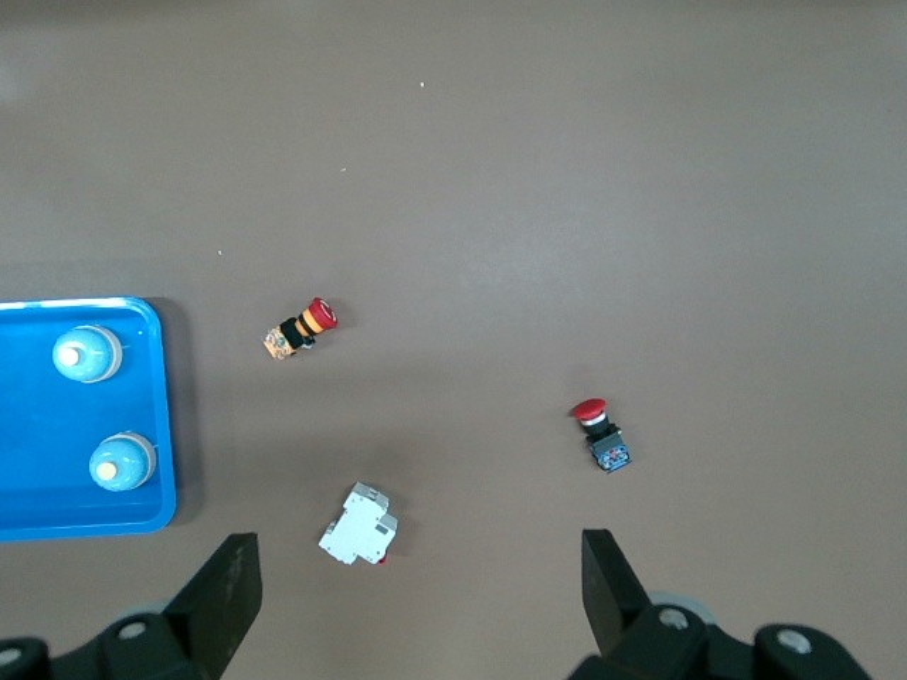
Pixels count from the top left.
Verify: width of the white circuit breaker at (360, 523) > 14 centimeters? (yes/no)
no
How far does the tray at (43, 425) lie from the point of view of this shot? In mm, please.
Around 627 millimeters.
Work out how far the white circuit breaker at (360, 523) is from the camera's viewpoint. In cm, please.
Approximately 60.5 centimeters.
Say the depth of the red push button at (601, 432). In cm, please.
That's 61.1 centimeters.
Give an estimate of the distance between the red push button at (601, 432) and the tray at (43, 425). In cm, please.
Close to 63.9 centimeters.
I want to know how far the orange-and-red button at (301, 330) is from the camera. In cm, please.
Roughly 59.6 centimeters from the viewpoint.
